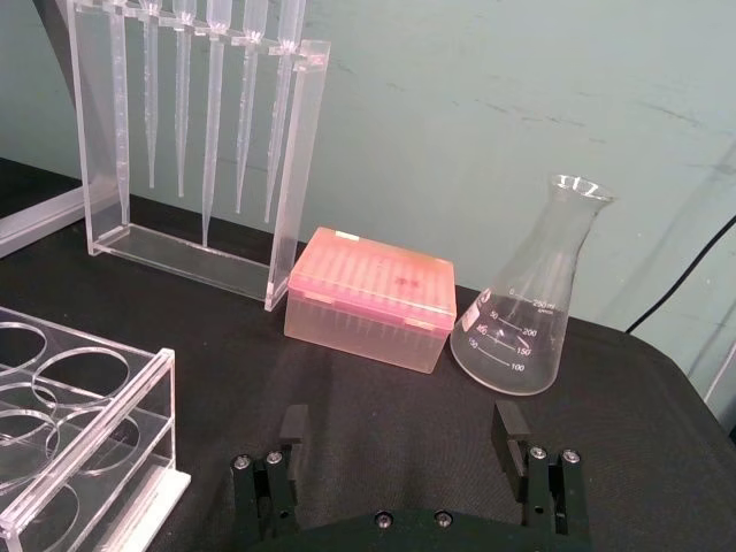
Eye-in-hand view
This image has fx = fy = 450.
3D dist pixel 490,92 to pixel 560,125 (m): 0.12
pixel 231,159 depth estimate (m): 0.76
larger camera distance pixel 400,321 or pixel 510,38: pixel 510,38
